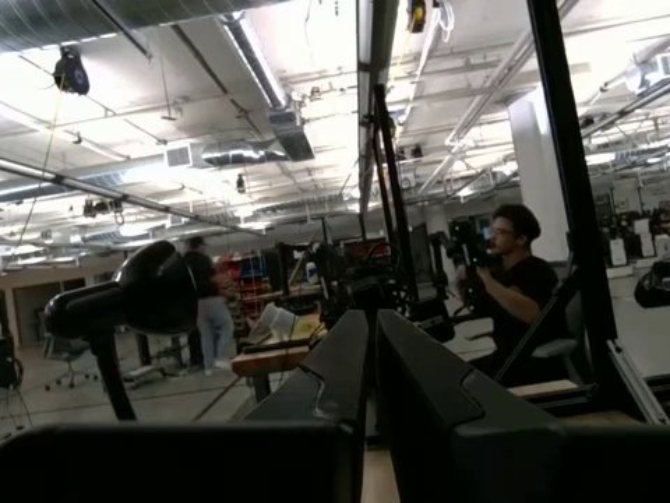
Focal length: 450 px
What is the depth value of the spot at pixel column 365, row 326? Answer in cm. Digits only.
9.4

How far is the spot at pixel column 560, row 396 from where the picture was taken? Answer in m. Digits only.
0.795

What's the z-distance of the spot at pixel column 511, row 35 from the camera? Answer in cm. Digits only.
414.7

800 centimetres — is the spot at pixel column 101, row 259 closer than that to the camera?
yes

